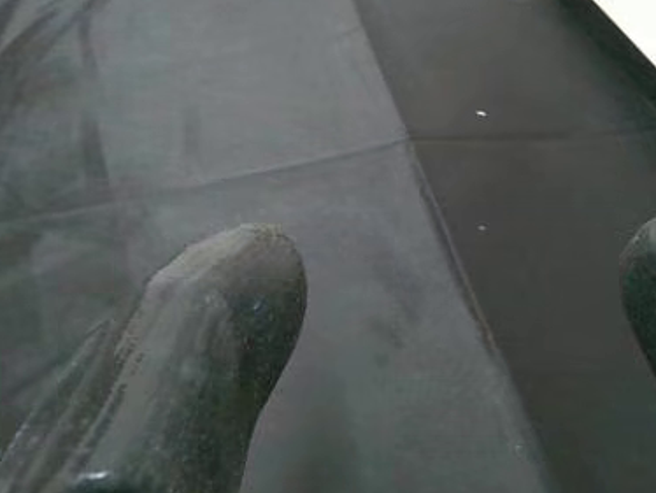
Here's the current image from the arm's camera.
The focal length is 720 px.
depth excess of the spot at pixel x=342, y=74 over the spot at pixel x=334, y=248 ... 10.6 cm.
viewer distance to the spot at pixel x=190, y=164 ... 34.1 cm.
distance the spot at pixel x=204, y=4 to the spot at pixel x=190, y=164 ... 16.6 cm.
farther of the spot at pixel x=204, y=4 and the spot at pixel x=23, y=279 ... The spot at pixel x=204, y=4.
farther from viewpoint the spot at pixel x=220, y=137 vs the spot at pixel x=465, y=18 ... The spot at pixel x=465, y=18.
